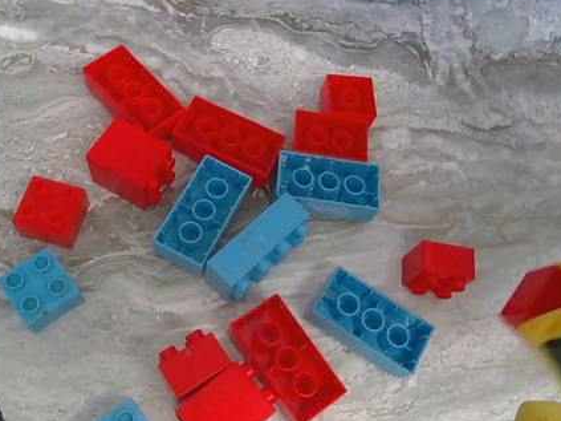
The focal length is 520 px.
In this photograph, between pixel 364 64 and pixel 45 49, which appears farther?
pixel 364 64

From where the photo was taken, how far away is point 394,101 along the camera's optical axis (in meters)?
0.385

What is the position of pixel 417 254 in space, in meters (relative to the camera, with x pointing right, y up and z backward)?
(0.080, -0.026, -0.312)

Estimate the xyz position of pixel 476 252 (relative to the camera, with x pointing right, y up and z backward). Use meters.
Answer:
(0.127, -0.028, -0.345)

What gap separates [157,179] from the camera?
29.6 cm

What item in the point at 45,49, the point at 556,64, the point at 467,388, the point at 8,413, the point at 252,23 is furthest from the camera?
the point at 556,64

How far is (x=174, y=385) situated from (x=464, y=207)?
0.225 m

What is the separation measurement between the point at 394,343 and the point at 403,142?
0.145 m

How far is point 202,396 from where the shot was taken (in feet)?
0.809

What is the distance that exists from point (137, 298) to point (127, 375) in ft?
0.141

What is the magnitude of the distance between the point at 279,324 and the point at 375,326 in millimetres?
55

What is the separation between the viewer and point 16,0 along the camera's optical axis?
14.24 inches

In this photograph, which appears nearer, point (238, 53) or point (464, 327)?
point (464, 327)

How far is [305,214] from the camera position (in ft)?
0.977

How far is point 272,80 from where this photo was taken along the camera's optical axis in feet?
1.225

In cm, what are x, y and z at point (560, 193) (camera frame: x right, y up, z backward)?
(19.6, 1.2, -37.8)

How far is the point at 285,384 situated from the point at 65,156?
19.2cm

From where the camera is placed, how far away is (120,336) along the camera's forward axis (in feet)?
0.920

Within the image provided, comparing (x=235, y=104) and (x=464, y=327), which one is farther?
(x=235, y=104)

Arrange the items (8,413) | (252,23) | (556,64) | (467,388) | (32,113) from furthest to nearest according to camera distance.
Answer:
1. (556,64)
2. (252,23)
3. (32,113)
4. (467,388)
5. (8,413)

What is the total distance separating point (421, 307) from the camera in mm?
322

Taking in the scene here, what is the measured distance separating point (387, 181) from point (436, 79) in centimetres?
10.1

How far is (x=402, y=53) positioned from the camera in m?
0.406
